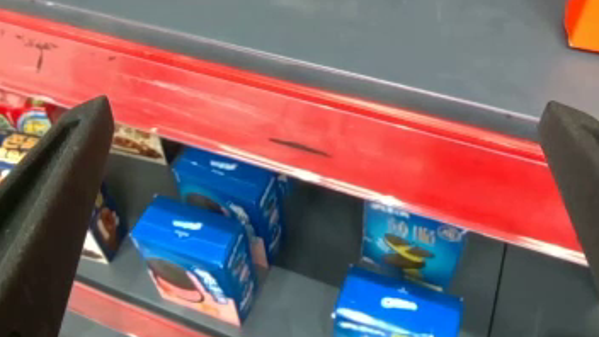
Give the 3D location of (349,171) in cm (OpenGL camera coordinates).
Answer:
(2.1, -0.1, -23.0)

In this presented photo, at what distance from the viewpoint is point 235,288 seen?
53.4 centimetres

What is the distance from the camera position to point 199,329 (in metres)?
0.58

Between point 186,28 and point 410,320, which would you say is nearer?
point 186,28

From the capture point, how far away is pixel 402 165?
0.721 ft

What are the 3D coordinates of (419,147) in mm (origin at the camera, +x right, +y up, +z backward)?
(46, 8, -212)

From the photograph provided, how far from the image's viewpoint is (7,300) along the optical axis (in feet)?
0.24

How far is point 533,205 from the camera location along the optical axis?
20.6 centimetres

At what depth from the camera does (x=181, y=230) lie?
507mm

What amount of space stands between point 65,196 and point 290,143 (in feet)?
0.48

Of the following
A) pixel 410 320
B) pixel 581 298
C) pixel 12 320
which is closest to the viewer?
pixel 12 320

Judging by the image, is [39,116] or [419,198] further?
[39,116]

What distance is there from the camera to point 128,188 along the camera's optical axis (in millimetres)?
687

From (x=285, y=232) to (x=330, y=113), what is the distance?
0.43 m

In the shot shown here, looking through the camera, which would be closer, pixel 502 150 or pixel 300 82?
pixel 502 150

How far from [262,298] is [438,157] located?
41.8 centimetres

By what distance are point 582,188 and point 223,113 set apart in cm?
16.3

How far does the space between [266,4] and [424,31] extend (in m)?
0.07

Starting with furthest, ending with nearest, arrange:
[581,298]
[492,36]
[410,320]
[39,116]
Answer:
[39,116], [581,298], [410,320], [492,36]

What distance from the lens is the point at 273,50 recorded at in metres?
0.23

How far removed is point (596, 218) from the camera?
0.10 metres

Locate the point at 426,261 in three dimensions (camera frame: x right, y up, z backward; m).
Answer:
(0.122, -0.089, -0.545)

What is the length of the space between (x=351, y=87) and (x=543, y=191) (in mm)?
81
